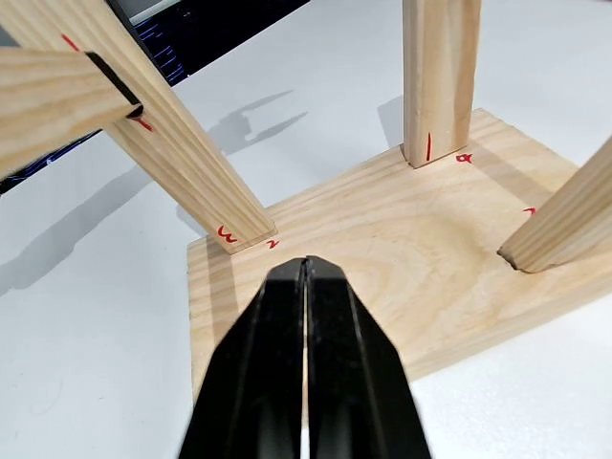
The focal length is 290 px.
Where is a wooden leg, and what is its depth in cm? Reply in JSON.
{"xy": [441, 28], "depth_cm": 15.0}
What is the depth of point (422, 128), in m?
0.186
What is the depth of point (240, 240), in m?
0.206
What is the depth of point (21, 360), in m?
0.236
